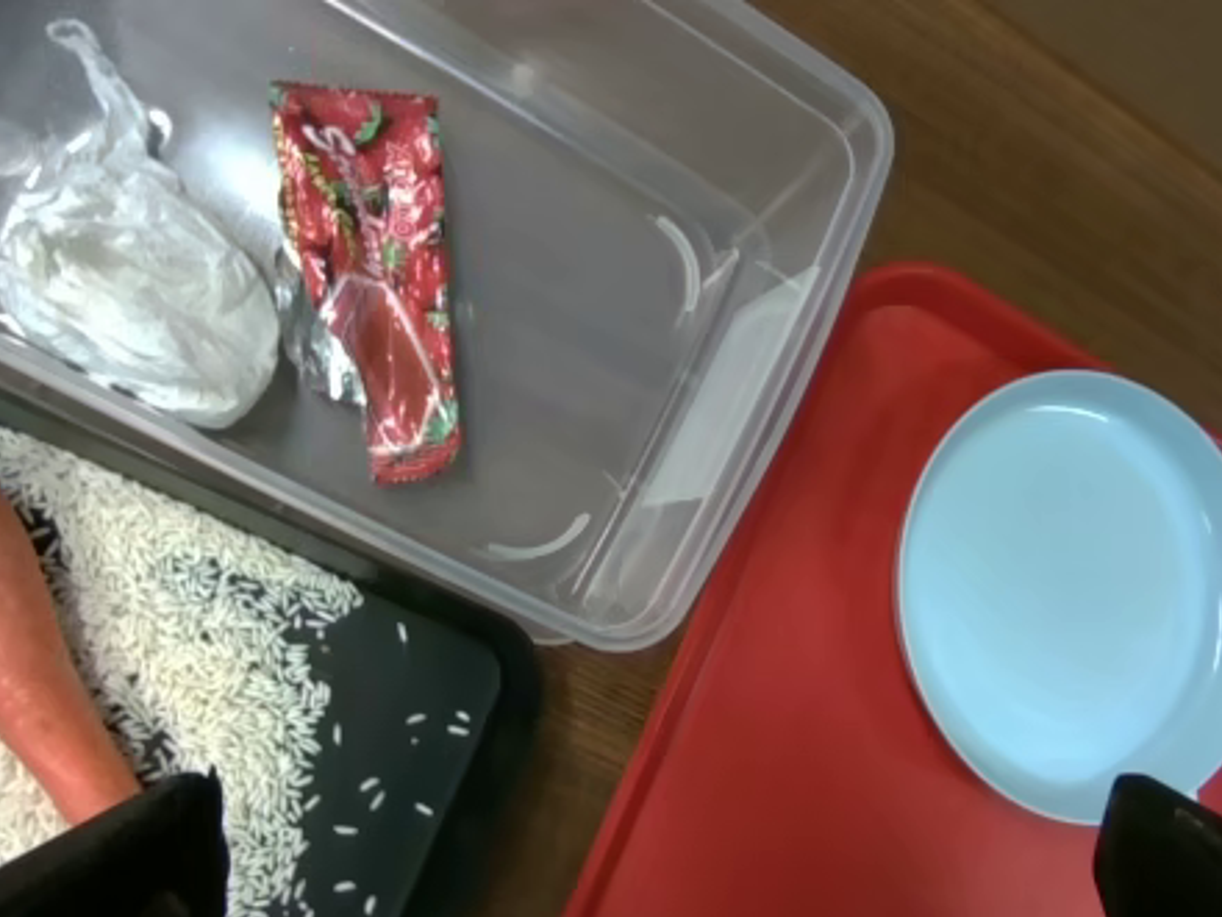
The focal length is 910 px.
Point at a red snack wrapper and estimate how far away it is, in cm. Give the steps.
Position in the image: (362, 198)
Edge pixels: (353, 89), (384, 483)
Size in pixels = √((384 − 353)² + (483 − 89)²) = 395 px
True size ≈ 13.6 cm
Depth = focal length × true size / size in pixels = 910 × 13.6 / 395 = 31.3 cm
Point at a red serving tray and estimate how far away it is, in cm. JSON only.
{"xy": [817, 865], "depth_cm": 34.3}
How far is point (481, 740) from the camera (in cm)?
31.5
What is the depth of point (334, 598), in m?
0.307
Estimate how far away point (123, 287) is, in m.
0.260
